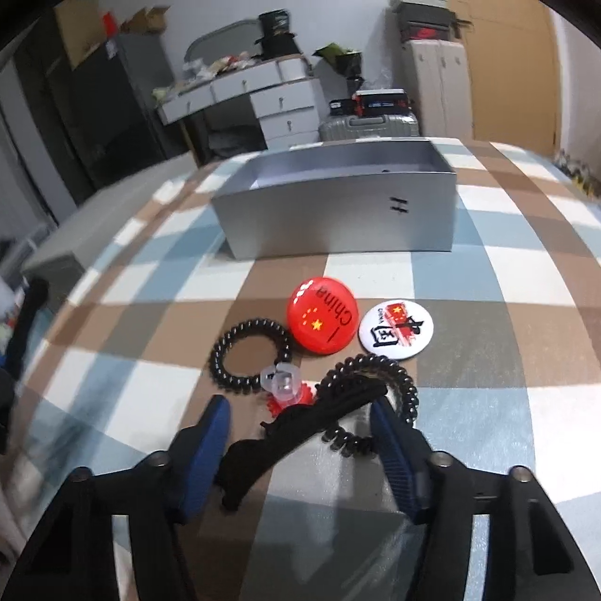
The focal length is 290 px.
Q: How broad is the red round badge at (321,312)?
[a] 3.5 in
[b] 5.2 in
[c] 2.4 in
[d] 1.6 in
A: d
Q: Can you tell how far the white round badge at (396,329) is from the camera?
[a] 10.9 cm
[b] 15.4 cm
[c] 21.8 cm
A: b
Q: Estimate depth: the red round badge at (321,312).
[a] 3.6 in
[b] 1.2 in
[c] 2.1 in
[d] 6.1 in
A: d
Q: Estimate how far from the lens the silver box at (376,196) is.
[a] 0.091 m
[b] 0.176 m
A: b
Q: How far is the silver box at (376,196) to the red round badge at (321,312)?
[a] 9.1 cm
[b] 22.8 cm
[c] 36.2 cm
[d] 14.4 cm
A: a
